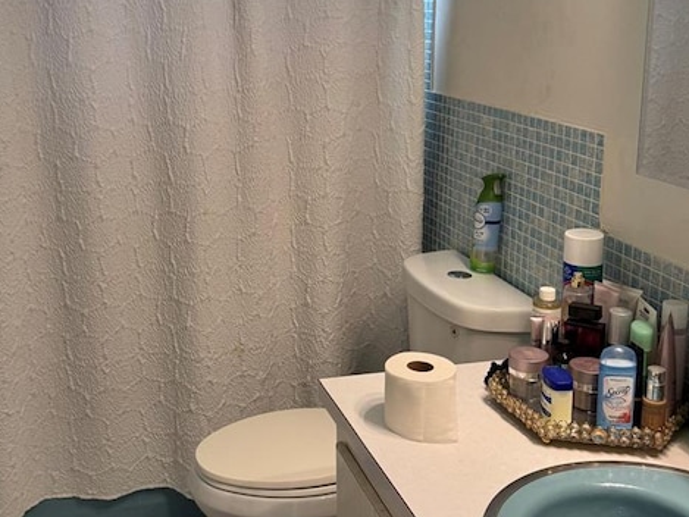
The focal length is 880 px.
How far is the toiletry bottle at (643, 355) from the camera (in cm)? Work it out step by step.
Edge pixels: (640, 316), (640, 422)
Actual size ≈ 16.9 cm
Size in pixels = 422 - 316 = 106 px
Depth = focal length * actual size / size in pixels = 880 * 16.9 / 106 = 140.3 cm
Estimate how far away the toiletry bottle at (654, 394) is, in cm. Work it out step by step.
Edge pixels: (656, 365), (654, 432)
Actual size ≈ 10.4 cm
Size in pixels = sqrt((656 - 654)^2 + (432 - 365)^2) = 67 px
Depth = focal length * actual size / size in pixels = 880 * 10.4 / 67 = 136.6 cm
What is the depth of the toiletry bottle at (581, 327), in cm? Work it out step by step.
Edge pixels: (583, 302), (583, 357)
Actual size ≈ 9.2 cm
Size in pixels = 357 - 302 = 55 px
Depth = focal length * actual size / size in pixels = 880 * 9.2 / 55 = 147.2 cm
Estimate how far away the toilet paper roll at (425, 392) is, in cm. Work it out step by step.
Edge pixels: (420, 352), (420, 443)
Actual size ≈ 14.0 cm
Size in pixels = 443 - 352 = 91 px
Depth = focal length * actual size / size in pixels = 880 * 14.0 / 91 = 135.4 cm
